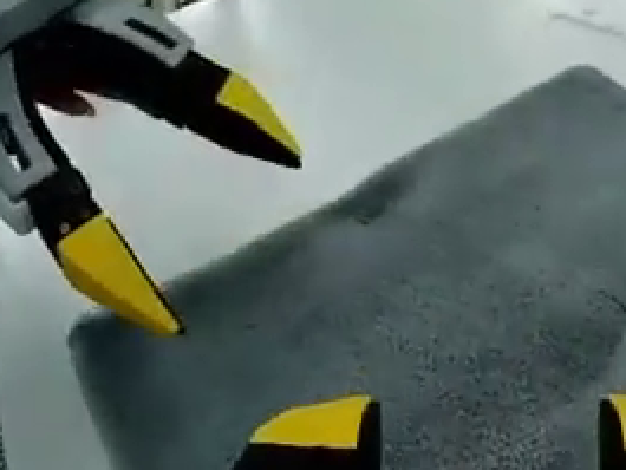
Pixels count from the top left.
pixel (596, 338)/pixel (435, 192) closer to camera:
pixel (596, 338)
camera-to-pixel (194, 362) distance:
21 cm
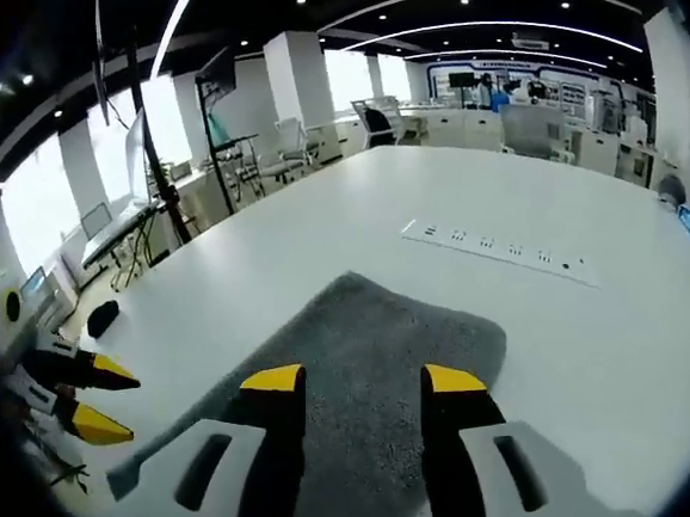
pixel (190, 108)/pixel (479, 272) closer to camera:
pixel (479, 272)
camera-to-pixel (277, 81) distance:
359 cm
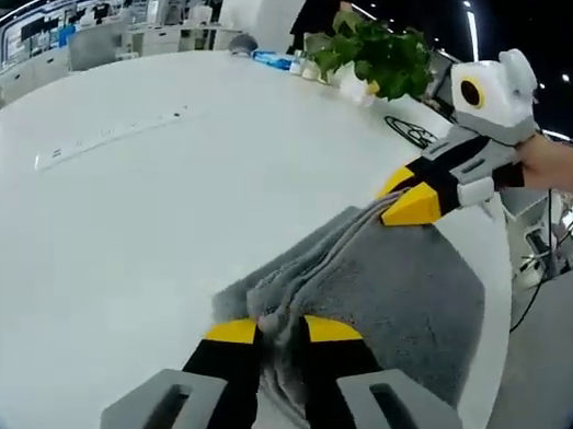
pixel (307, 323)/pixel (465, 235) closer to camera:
pixel (307, 323)
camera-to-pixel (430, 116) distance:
98 cm
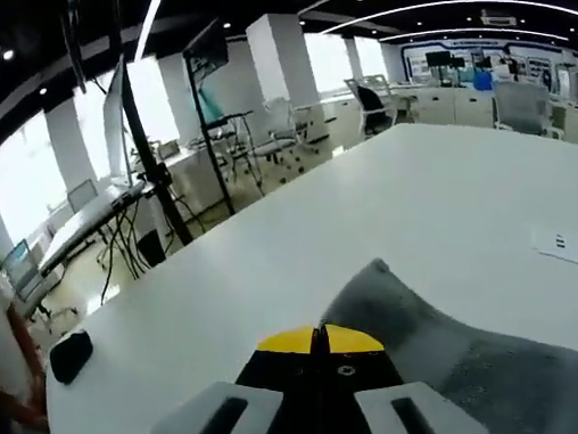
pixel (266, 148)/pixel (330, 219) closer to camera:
pixel (330, 219)
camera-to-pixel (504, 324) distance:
12 cm
